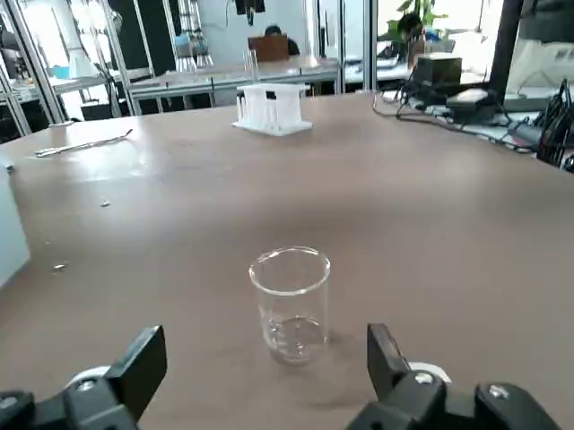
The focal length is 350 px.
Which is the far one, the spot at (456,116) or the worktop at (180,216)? Comparing the spot at (456,116) with the worktop at (180,216), the object at greater depth is the spot at (456,116).
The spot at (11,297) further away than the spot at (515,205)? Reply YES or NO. NO.
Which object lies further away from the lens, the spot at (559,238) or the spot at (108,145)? Of the two, the spot at (559,238) and the spot at (108,145), the farther is the spot at (108,145).
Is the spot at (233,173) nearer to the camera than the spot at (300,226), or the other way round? Weighing the spot at (300,226) against the spot at (233,173) for camera distance, the nearer is the spot at (300,226).
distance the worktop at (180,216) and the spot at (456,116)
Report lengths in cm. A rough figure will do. Measured point to point, the worktop at (180,216) and the spot at (456,116) are 67 cm apart.
